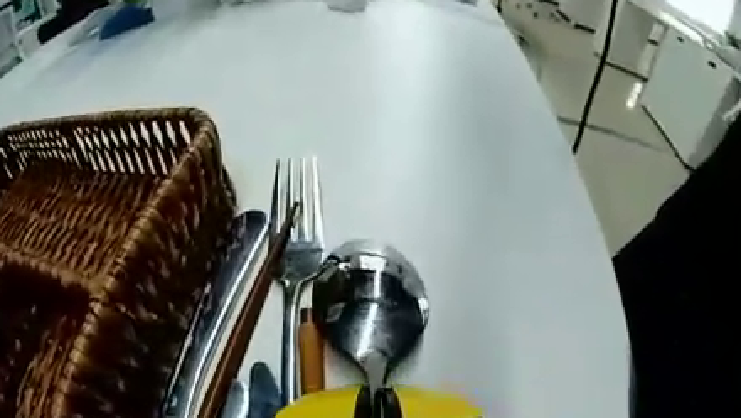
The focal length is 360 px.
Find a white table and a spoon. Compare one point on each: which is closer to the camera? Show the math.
White table: at (465, 142), depth ≈ 22.1 cm
Spoon: at (369, 302), depth ≈ 13.3 cm
Comparison: 13.3 < 22.1
Closer to the camera: spoon
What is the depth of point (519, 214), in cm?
18.2
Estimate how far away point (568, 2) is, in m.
2.777
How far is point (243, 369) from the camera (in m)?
0.126
